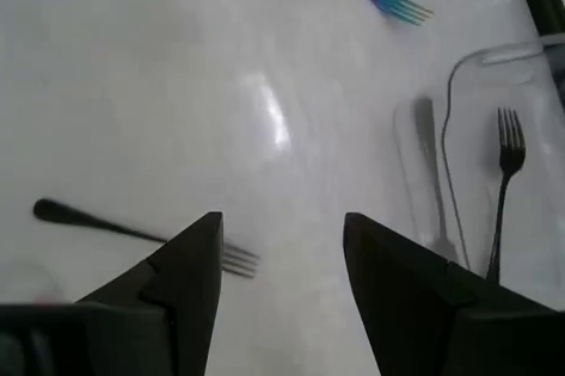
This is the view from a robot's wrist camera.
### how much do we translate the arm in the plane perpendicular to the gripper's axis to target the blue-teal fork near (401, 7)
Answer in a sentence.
Move 14.8 centimetres to the right and 6.8 centimetres up to align with the blue-teal fork near (401, 7).

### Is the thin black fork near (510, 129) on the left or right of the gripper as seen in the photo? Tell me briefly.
Right for the thin black fork near (510, 129).

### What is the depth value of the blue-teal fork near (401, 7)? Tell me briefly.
I'd estimate 40.0 centimetres.

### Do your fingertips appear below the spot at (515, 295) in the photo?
No.

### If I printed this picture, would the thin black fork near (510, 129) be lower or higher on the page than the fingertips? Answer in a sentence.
In the picture, the thin black fork near (510, 129) appears higher than the fingertips.

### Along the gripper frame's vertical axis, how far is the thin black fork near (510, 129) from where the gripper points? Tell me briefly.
You'd move 5.0 centimetres down.

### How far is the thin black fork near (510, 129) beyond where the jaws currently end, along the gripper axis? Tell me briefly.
Still 28.7 centimetres.

